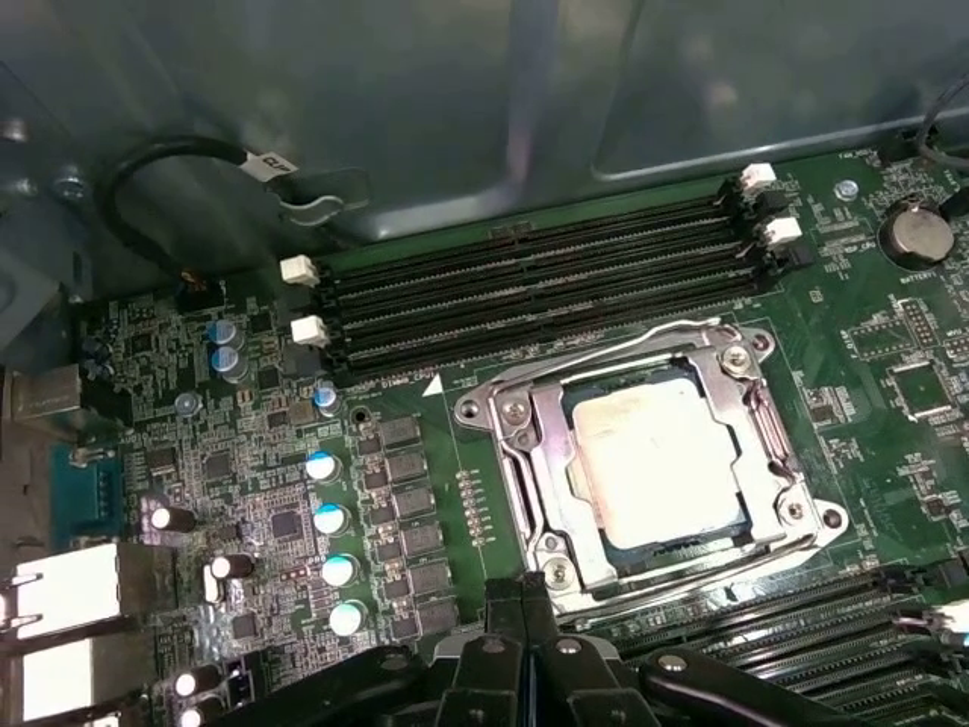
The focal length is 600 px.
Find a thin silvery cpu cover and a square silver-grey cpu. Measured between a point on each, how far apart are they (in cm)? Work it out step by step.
Thin silvery cpu cover: pixel (533, 439), depth ~ 17.4 cm
Square silver-grey cpu: pixel (659, 456), depth ~ 16.9 cm
Offset across the image ~ 3.5 cm
Depth offset = 17.4 - 16.9 = 0.5 cm
Total distance = sqrt(offset across the image**2 + depth offset**2) = sqrt(3.5**2 + 0.5**2) = 3.5 cm
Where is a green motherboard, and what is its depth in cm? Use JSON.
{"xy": [259, 485], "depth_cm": 17.3}
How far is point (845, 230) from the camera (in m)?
0.203
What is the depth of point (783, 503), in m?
0.167
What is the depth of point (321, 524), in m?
0.161
